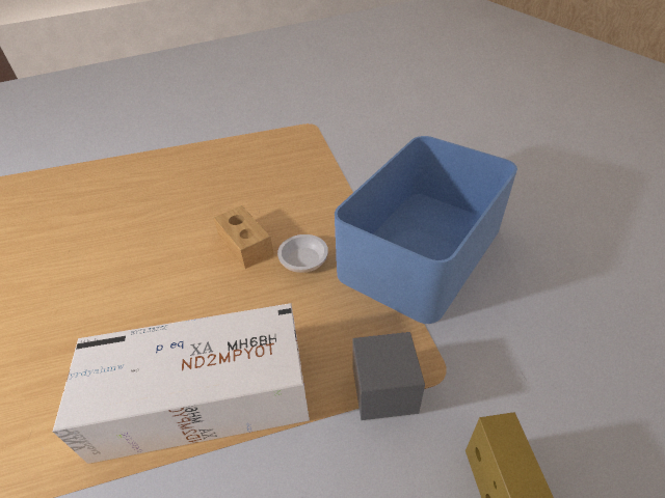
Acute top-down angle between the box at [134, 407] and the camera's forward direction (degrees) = 82°
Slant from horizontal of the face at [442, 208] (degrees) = 2°
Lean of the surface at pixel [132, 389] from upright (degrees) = 90°
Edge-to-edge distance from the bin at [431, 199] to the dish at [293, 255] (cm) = 1.3 centimeters
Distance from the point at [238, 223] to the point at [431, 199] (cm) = 21.9 centimeters
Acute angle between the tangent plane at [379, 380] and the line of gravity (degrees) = 90°
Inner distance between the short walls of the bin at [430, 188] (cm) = 16.1 centimeters
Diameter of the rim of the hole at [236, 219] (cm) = 1.7 centimeters
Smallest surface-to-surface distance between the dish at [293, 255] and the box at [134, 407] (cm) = 7.4 centimeters
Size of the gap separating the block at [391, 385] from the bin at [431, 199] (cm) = 4.3 centimeters
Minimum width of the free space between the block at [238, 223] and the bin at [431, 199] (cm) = 7.0 centimeters
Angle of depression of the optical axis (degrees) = 44°
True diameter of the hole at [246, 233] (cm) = 1.5 centimeters
